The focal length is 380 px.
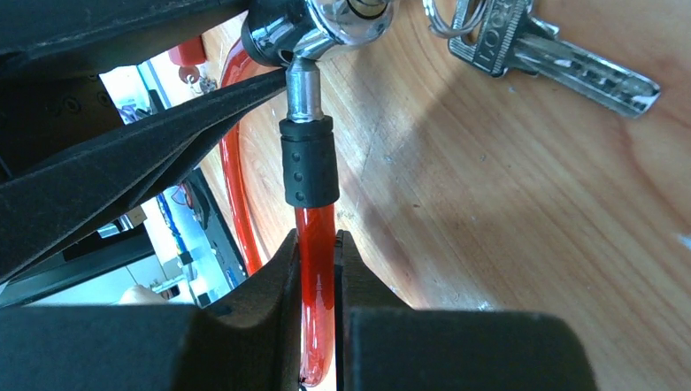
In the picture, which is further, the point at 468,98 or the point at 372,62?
the point at 372,62

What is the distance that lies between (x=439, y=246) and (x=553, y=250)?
0.125 feet

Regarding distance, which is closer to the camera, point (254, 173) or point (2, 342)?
point (2, 342)

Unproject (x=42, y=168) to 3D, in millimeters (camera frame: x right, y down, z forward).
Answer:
(-74, -7, 91)

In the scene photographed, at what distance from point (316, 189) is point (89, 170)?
0.194 feet

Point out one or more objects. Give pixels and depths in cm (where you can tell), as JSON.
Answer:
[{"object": "red cable", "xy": [315, 271]}, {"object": "black sleeve", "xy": [310, 161], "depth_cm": 10.9}]

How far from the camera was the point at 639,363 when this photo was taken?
0.259ft

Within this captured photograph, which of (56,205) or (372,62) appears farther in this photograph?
(372,62)

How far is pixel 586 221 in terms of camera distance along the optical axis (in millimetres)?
78

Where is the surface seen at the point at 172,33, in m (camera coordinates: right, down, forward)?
(-0.053, -0.050, 0.114)

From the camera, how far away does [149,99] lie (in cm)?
53.9

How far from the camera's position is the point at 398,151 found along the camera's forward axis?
120mm

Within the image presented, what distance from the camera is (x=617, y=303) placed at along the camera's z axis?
0.256 feet

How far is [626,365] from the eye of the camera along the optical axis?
8.1cm

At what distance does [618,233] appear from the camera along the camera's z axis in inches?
2.88

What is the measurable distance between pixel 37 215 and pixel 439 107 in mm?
102

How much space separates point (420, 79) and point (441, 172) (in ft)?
0.087

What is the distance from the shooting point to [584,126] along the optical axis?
2.81 inches
